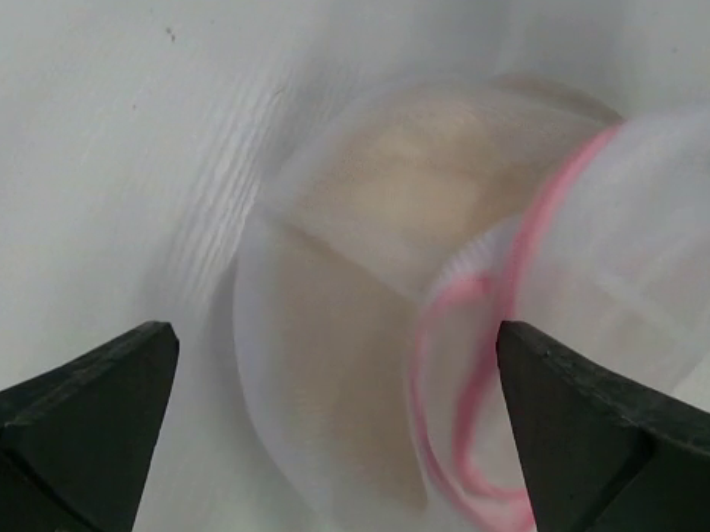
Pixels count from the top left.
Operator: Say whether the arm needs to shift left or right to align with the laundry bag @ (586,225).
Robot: Right, that's it.
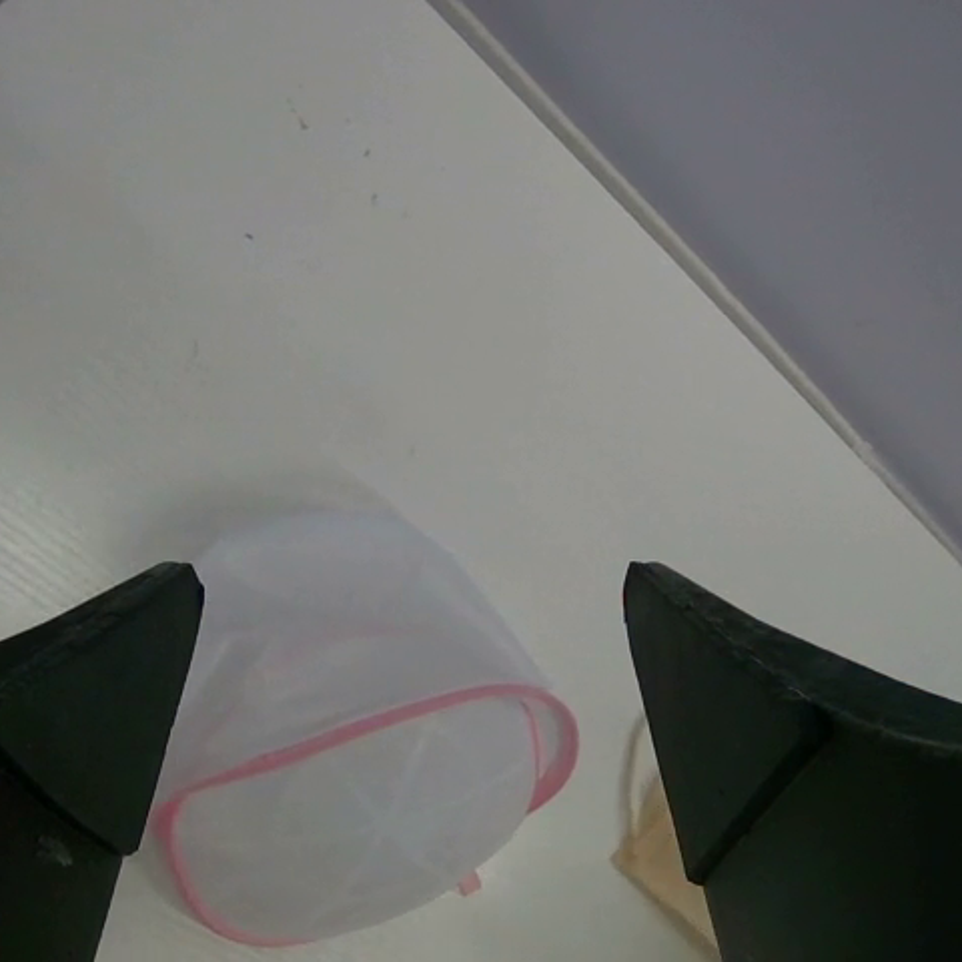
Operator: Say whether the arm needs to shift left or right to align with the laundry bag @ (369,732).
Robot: Left, that's it.
